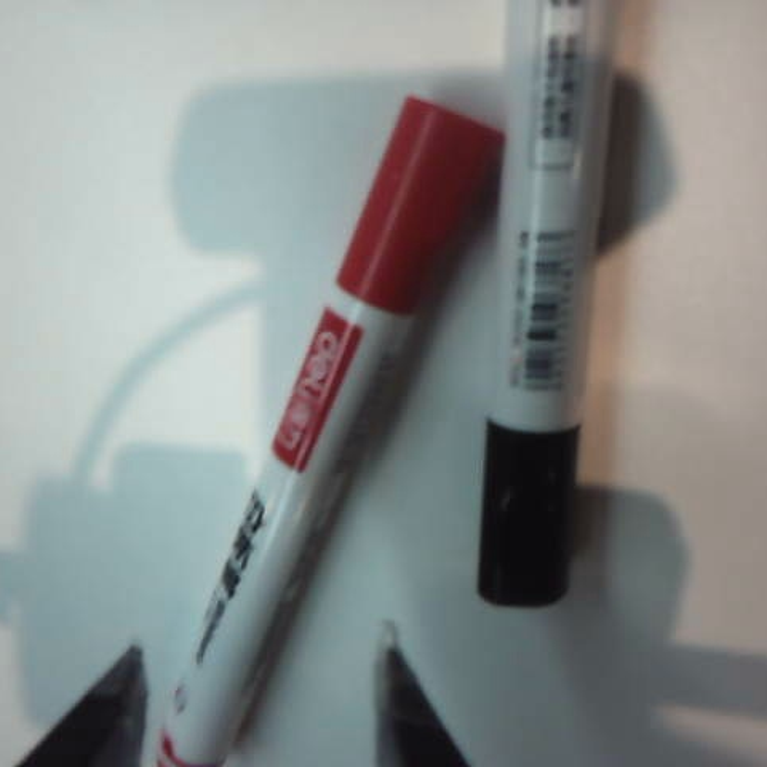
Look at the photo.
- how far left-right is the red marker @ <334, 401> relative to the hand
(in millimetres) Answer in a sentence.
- The side-to-side move that centers the gripper on the red marker @ <334, 401> is 9 mm to the right.
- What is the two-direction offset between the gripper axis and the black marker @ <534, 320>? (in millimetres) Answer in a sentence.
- The gripper should go 39 mm to the right and 35 mm up.
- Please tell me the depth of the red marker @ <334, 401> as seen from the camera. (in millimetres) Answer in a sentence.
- In camera coordinates, the red marker @ <334, 401> has a depth of 121 mm.
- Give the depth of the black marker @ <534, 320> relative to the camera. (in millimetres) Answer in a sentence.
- In this image, the depth of the black marker @ <534, 320> is roughly 109 mm.
